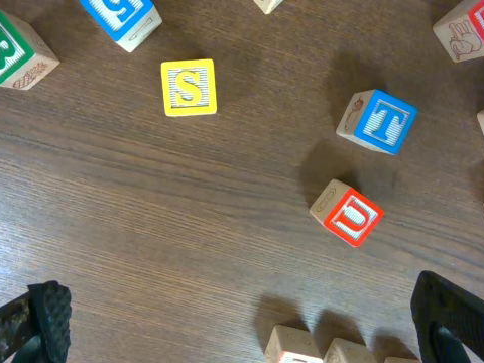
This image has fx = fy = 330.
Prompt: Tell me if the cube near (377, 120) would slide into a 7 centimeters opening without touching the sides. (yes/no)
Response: Yes.

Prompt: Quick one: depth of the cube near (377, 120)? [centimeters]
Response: 19.6 centimeters.

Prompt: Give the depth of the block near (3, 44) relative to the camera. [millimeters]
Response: I'd estimate 180 millimeters.

